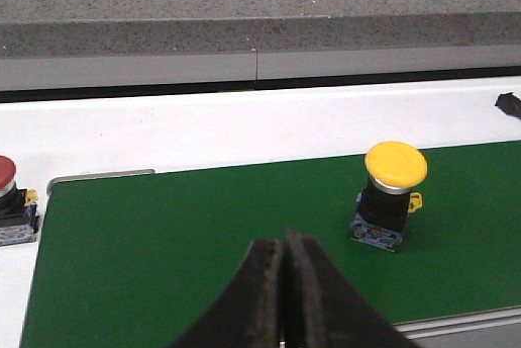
The yellow button width? Use a full sentence.
Answer: The real-world width of the yellow button is close to 37 millimeters.
Depth of the green conveyor belt from the viewer? Use a full sentence.
Answer: The depth of the green conveyor belt is 339 millimeters.
